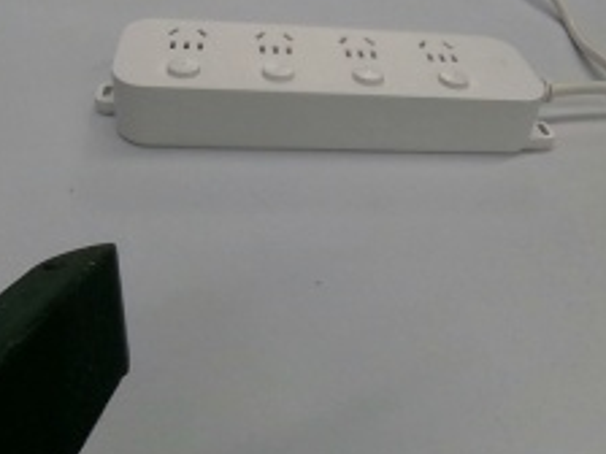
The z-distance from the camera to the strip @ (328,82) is 10 inches.
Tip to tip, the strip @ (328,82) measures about 8 inches.
